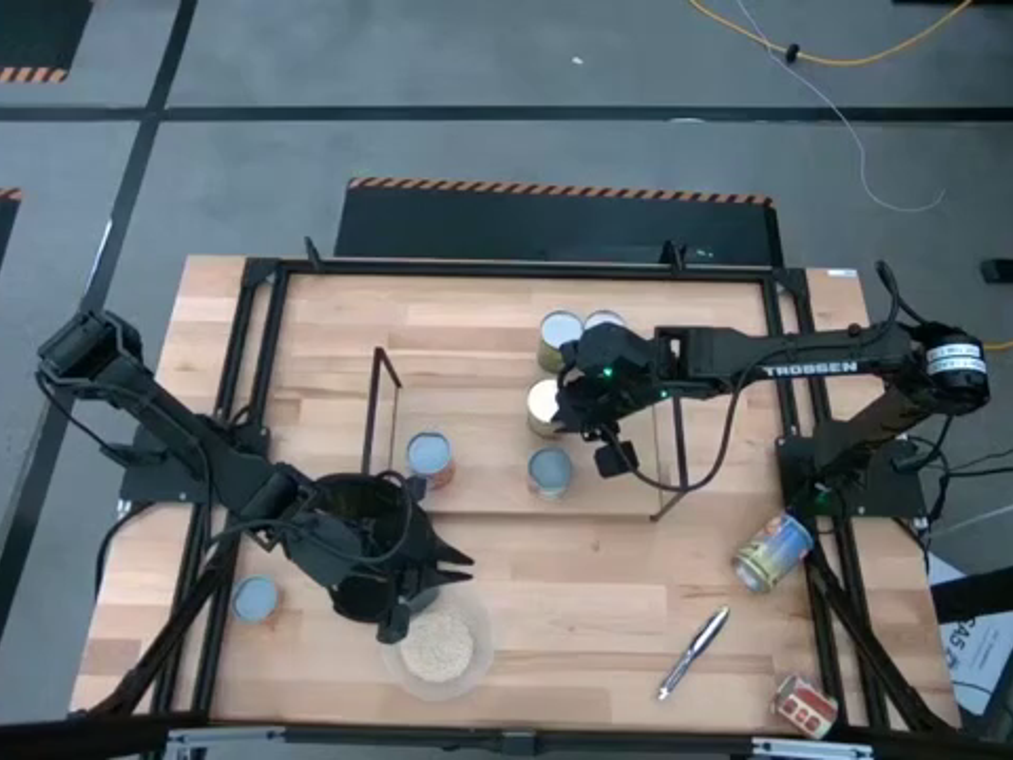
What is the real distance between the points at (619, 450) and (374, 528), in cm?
32.0
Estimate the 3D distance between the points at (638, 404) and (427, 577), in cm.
32.1
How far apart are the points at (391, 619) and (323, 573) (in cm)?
10.5
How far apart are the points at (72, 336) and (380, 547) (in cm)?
38.3
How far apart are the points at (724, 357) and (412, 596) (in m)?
0.430
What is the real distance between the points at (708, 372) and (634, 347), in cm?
8.4
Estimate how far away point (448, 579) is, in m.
0.756
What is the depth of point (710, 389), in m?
0.739
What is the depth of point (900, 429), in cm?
80.2
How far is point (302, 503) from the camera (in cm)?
68.8
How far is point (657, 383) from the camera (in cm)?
75.1
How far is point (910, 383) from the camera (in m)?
0.676
